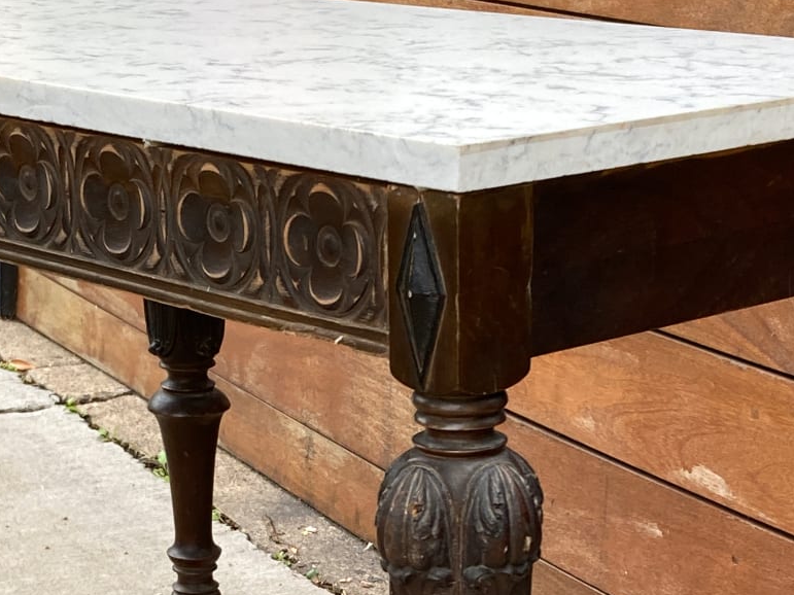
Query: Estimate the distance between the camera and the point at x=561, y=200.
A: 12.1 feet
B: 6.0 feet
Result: B
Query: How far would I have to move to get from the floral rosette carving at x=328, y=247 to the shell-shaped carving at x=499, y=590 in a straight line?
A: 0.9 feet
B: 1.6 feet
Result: A
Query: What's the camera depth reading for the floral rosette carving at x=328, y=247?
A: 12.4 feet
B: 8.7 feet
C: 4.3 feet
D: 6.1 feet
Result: D
